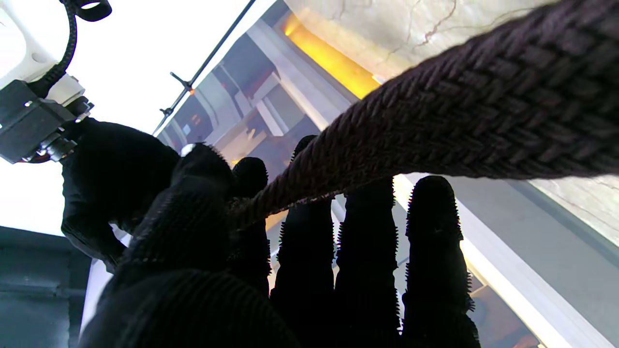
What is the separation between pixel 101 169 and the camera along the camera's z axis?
0.213 meters

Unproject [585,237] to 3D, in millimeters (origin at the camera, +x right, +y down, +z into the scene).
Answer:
(348, 67, 319)

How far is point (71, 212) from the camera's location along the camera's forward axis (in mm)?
203

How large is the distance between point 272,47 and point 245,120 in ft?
0.965

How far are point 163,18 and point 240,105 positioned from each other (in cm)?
37.5

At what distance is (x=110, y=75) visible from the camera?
919 millimetres

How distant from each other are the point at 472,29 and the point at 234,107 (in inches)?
30.45

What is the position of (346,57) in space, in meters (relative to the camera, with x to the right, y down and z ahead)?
(0.114, -0.330, 0.693)

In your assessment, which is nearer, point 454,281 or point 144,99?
point 454,281

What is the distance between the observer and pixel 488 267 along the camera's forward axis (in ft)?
1.152

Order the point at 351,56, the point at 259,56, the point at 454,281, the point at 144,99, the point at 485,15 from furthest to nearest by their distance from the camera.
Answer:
the point at 144,99
the point at 259,56
the point at 351,56
the point at 485,15
the point at 454,281

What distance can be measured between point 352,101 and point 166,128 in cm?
83.7

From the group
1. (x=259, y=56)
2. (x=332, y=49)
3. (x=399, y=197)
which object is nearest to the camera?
(x=399, y=197)

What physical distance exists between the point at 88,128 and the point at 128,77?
0.924 m

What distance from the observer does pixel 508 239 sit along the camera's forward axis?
356mm

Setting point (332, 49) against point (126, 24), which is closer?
point (332, 49)

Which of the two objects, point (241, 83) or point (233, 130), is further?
point (241, 83)

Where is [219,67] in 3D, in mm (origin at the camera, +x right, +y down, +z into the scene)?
(-319, -442, 1010)

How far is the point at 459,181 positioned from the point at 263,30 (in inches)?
33.99

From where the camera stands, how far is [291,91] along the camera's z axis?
0.756m

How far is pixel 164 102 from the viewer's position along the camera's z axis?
1050mm

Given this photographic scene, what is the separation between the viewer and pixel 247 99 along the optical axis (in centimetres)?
86.7

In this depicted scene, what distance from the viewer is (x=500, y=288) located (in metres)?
0.335
